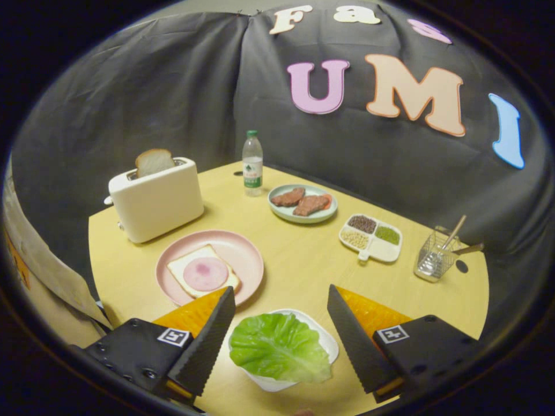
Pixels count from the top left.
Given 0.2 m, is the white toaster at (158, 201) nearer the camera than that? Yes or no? no
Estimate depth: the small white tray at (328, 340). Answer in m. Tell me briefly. Estimated at 0.205 m.
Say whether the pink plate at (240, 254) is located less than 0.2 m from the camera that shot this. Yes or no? no
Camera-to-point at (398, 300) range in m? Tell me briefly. Estimated at 0.268 m.
